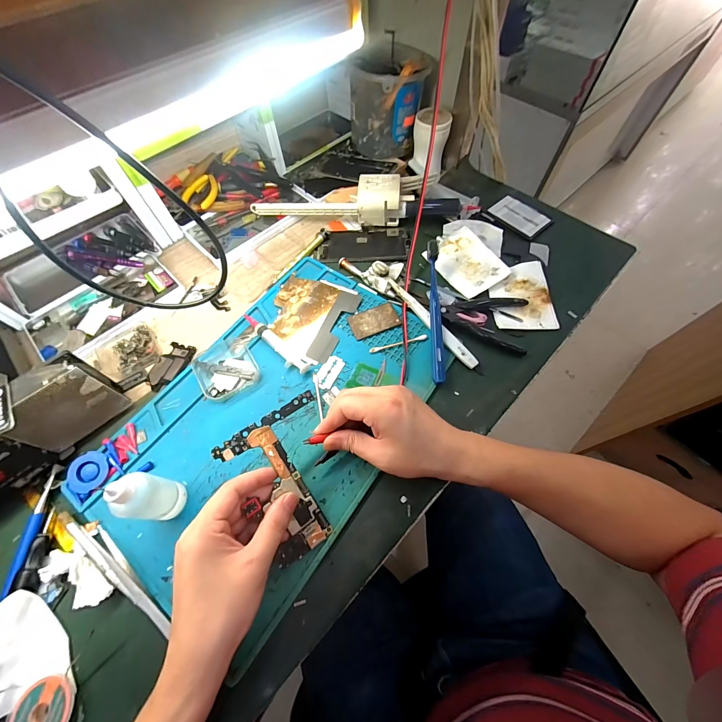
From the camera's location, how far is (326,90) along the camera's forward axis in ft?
1.97

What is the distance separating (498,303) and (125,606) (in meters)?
0.49

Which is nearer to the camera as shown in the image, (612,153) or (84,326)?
(84,326)

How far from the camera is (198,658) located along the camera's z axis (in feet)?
0.66

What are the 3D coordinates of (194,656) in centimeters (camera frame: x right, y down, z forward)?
(-10.5, 18.5, 20.2)

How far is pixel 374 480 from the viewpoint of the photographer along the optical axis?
315 millimetres

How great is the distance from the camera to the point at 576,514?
0.28m

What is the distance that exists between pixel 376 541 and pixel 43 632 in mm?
292

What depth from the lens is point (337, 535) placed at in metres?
0.29

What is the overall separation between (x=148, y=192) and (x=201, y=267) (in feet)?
0.35

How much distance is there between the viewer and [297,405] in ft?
1.01

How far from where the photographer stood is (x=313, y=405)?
13.98 inches

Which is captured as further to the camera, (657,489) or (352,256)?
(352,256)

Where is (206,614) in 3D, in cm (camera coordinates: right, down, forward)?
(-10.2, 16.7, 21.2)

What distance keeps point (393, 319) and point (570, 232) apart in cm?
30.6

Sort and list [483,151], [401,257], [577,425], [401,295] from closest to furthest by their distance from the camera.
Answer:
[401,295] → [401,257] → [483,151] → [577,425]

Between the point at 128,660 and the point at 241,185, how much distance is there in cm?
55.3

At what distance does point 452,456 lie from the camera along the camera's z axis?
0.27m

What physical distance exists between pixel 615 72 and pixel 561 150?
0.20m

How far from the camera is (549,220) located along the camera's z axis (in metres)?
0.48

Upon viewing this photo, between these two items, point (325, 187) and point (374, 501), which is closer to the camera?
point (374, 501)

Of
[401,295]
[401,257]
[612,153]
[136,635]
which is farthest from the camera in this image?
[612,153]

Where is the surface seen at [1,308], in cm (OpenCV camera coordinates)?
(-43.1, -6.3, 38.5)
